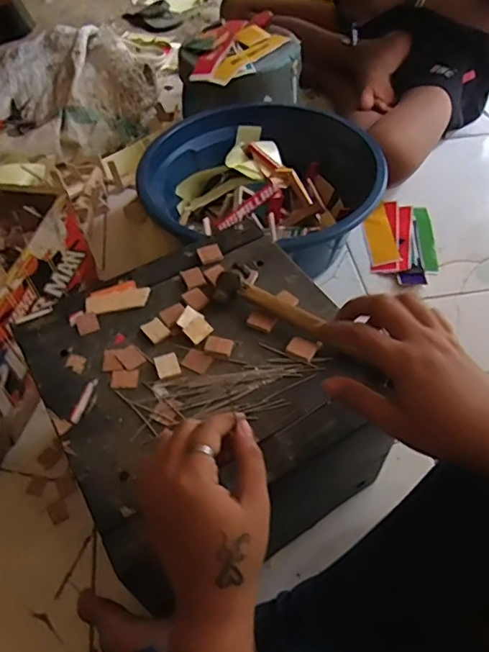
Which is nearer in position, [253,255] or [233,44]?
[253,255]

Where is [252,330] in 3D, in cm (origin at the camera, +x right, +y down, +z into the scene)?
(0.8, 0.4, 48.7)

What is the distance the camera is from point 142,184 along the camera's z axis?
74.8 cm

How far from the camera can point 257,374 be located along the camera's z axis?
0.455 meters

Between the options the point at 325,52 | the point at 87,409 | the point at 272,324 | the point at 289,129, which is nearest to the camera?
the point at 87,409

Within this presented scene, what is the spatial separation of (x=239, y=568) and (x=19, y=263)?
1.532ft

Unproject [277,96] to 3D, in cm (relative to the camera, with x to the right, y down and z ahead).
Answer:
(6.0, -42.1, 94.1)

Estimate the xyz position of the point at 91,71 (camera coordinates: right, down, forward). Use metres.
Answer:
(-0.332, -0.552, 1.118)

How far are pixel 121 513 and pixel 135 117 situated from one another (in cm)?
88.8

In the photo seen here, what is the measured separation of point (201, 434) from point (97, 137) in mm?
854

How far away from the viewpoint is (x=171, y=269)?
21.30 inches

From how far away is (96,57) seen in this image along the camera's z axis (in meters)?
1.176

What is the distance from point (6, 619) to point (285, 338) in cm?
40.4

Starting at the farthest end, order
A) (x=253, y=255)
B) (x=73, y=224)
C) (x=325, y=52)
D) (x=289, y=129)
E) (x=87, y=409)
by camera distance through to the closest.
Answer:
(x=325, y=52)
(x=289, y=129)
(x=73, y=224)
(x=253, y=255)
(x=87, y=409)

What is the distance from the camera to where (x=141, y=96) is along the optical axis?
3.506 ft

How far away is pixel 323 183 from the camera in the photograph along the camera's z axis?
0.890m

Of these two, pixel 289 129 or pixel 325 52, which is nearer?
pixel 289 129

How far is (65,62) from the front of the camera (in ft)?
3.602

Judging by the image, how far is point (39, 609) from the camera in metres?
0.527

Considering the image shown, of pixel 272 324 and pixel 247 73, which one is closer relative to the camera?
pixel 272 324

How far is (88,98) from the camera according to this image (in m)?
1.021

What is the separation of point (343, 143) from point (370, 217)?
0.444 feet

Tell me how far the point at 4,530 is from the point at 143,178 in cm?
49.3
